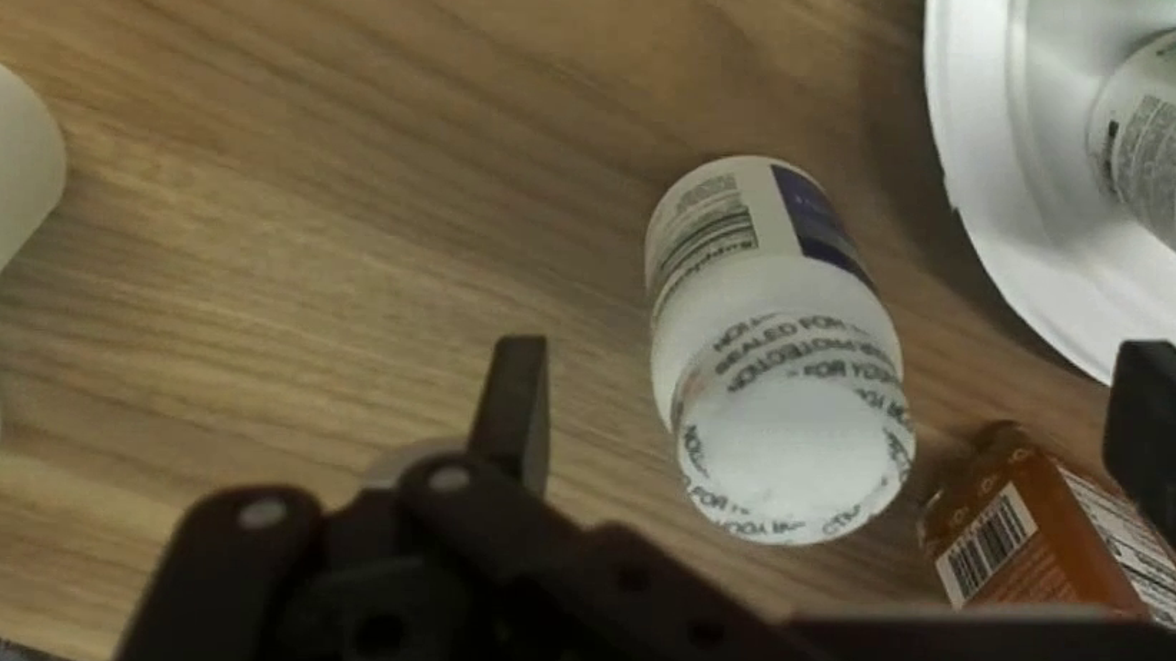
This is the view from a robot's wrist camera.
### I need the width of the stained white cap at (791, 408). No need to be exact.
4 centimetres

